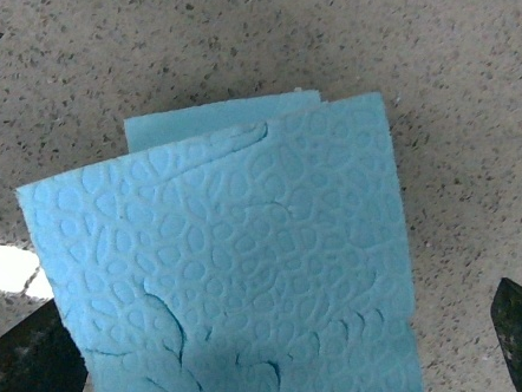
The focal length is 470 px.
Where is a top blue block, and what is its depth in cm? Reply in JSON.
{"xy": [237, 287], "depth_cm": 7.8}
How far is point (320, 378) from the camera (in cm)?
8.3
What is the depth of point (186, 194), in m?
0.074
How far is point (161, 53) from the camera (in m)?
0.185
